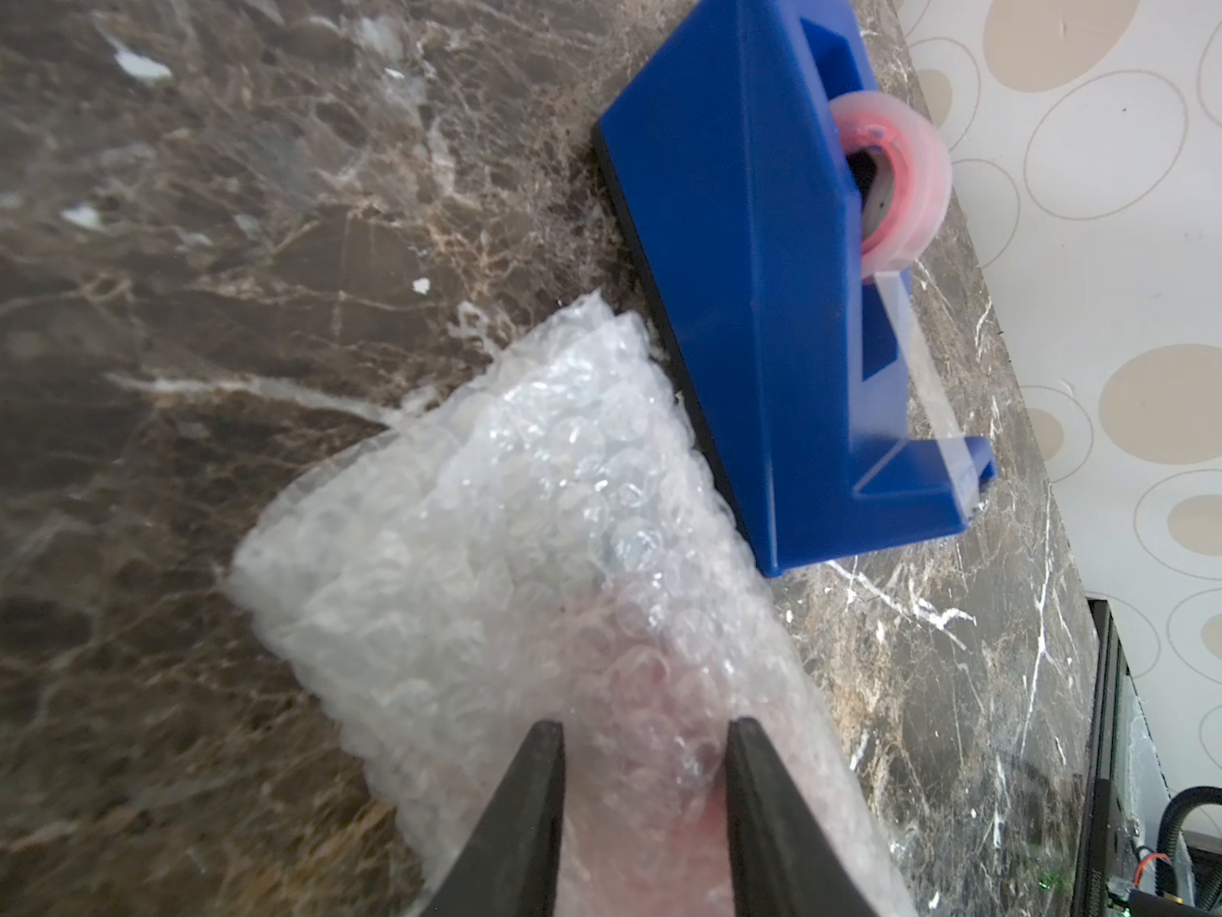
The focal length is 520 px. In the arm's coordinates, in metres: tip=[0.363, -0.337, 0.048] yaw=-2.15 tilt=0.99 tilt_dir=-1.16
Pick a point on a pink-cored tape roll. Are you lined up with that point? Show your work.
Pink-cored tape roll: pixel (878, 125)
Where the gripper would land if it went straight down: (641, 748)
Gap right in the picture ≈ 0.042 m
Gap up in the picture ≈ 0.133 m
Picture right, in the arm's axes = (cos(yaw), sin(yaw)) = (cos(-2.15), sin(-2.15)) = (-0.547, -0.837)
Picture up, in the arm's axes = (-sin(yaw), cos(yaw)) = (0.837, -0.547)
Move = gap right * picture right + gap up * picture up = 0.042 * (-0.547, -0.837) + 0.133 * (0.837, -0.547) = (0.088, -0.108) m
Target = tip + move = (0.363, -0.337) + (0.088, -0.108) = (0.451, -0.445) m
Distance to move = sqrt(0.088^2 + (-0.108)^2) = 0.139 m
Lined up (within 0.02 m)? 0.139 >= 0.02, so no
